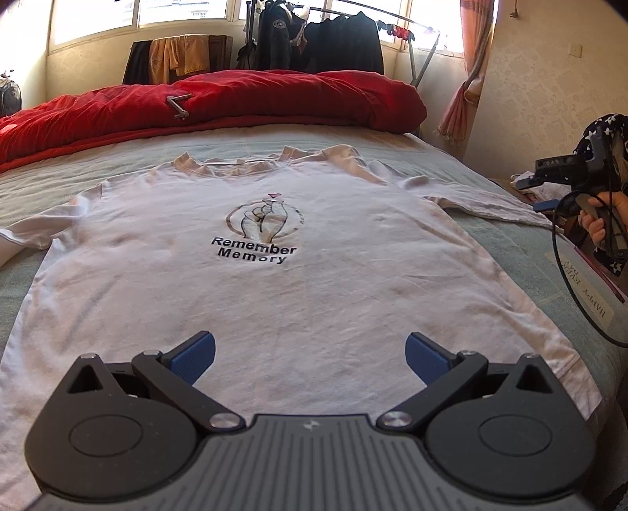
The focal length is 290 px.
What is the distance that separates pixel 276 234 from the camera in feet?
0.886

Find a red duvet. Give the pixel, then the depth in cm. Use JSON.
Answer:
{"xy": [235, 101], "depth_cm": 64.7}

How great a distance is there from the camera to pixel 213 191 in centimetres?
34.2

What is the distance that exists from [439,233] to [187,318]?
10.89 inches

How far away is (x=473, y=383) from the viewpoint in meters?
0.072

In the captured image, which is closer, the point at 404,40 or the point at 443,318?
the point at 443,318

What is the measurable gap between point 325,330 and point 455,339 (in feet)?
0.326

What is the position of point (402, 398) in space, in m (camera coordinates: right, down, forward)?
(0.055, 0.079, 0.155)

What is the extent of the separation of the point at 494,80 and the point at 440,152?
1253mm

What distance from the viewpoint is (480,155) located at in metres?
1.586

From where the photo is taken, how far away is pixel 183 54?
4.098 ft

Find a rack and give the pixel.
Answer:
(416,22)

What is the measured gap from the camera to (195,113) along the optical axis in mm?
623

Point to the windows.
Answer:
[137,15]

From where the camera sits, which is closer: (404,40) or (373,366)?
(373,366)

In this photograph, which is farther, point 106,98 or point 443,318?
point 106,98

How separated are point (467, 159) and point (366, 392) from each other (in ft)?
6.666

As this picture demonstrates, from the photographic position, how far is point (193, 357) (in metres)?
0.110

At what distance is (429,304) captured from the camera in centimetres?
22.2

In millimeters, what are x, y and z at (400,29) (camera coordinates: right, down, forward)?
(786, -2051, 1837)

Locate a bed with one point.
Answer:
(59,173)
